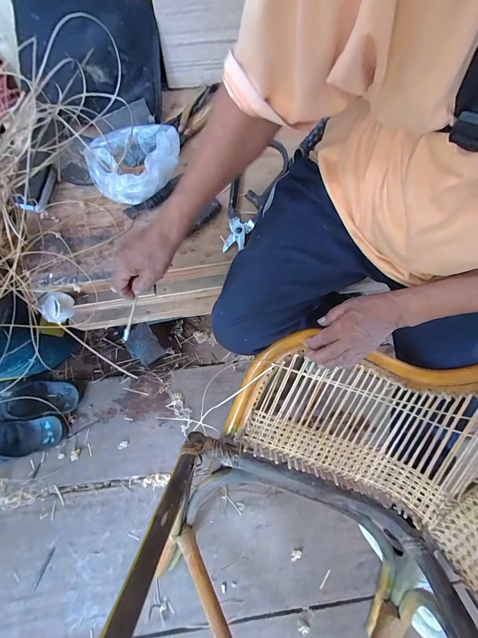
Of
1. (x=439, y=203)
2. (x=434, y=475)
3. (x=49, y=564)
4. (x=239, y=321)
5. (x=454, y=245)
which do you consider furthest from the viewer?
(x=49, y=564)

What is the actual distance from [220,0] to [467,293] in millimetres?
590

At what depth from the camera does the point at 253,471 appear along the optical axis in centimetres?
52.2

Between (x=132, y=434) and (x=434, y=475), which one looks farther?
(x=132, y=434)

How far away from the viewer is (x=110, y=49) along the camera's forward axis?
443 millimetres

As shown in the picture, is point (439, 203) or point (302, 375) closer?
point (439, 203)

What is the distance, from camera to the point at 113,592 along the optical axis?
635 millimetres

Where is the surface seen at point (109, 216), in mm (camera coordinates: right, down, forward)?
(-232, -184, 496)

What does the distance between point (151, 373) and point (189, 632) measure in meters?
0.58

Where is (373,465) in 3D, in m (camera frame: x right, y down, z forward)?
(0.245, 0.268, 0.503)

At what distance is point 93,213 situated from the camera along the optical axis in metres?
0.49

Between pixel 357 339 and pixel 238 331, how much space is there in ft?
0.58

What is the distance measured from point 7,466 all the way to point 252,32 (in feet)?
3.08

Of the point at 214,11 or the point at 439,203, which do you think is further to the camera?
the point at 214,11

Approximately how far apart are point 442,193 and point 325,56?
0.524 ft

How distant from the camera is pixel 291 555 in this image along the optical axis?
65.5 cm

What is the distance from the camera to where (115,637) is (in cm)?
26.3

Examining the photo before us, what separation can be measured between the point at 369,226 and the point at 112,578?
2.953 ft

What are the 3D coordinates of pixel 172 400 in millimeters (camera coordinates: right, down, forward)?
(-174, 213, 722)

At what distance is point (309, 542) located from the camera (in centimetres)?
66.5

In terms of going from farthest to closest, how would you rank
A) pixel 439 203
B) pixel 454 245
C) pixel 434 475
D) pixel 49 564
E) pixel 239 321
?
pixel 49 564 → pixel 434 475 → pixel 239 321 → pixel 454 245 → pixel 439 203

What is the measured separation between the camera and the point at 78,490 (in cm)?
68.0

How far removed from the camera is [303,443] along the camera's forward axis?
0.51 metres
